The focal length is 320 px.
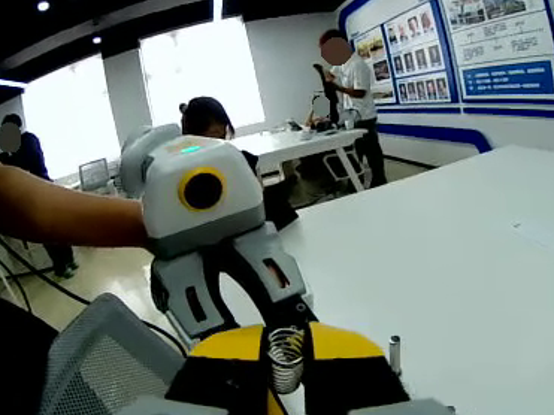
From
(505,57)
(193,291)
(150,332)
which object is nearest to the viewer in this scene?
(193,291)

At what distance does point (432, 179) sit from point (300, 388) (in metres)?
0.770

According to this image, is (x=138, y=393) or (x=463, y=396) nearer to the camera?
(x=463, y=396)

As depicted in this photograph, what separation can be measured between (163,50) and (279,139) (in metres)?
2.872

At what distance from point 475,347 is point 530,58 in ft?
7.925

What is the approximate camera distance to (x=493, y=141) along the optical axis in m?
2.287

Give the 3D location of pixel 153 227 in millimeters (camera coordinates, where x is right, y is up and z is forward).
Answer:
(-75, -13, 180)

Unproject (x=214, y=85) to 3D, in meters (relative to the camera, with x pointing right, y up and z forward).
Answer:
(-0.966, 1.825, 4.453)

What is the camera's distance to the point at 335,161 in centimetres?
263.0

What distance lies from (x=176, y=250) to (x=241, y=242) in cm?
4.2

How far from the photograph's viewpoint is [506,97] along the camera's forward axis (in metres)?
1.963

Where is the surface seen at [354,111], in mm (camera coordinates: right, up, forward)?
(653, 804, 2504)

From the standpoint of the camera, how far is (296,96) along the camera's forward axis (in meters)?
4.688

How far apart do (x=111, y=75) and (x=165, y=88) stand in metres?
0.961

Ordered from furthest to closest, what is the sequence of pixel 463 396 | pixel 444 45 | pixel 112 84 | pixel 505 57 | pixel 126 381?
pixel 112 84 > pixel 444 45 > pixel 505 57 > pixel 126 381 > pixel 463 396

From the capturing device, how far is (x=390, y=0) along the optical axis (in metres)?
2.971

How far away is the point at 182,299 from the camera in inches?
6.87

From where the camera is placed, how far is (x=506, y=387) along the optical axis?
21.9 centimetres

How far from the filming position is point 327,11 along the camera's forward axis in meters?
4.415

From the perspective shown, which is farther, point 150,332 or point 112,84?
point 112,84

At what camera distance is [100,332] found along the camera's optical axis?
0.284 m

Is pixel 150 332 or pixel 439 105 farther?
pixel 439 105

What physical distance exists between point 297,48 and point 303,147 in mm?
3038
